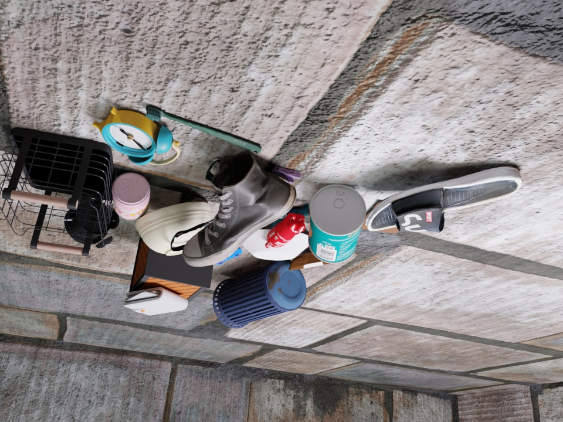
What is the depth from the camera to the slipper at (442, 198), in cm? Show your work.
Edges: (365, 225), (521, 186)
True size across the line of sight ≈ 27.0 cm
Size in the image = √((521 - 365)² + (225 - 186)²) = 161 px
Focal length ≈ 540 px
Depth = focal length · true size / size in the image = 540 · 27.0 / 161 = 90.6 cm
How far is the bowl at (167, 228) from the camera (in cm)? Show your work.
Edges: (137, 232), (218, 205)
True size across the line of sight ≈ 16.8 cm
Size in the image = √((218 - 137)² + (232 - 205)²) = 85 px
Depth = focal length · true size / size in the image = 540 · 16.8 / 85 = 106.7 cm
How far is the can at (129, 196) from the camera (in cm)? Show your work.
Edges: (131, 172), (131, 220)
True size across the line of sight ≈ 8.9 cm
Size in the image = 220 - 172 = 48 px
Depth = focal length · true size / size in the image = 540 · 8.9 / 48 = 100.1 cm
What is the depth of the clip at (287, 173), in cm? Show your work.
Edges: (272, 170), (300, 178)
True size across the line of sight ≈ 5.2 cm
Size in the image = √((300 - 272)² + (178 - 170)²) = 29 px
Depth = focal length · true size / size in the image = 540 · 5.2 / 29 = 96.8 cm
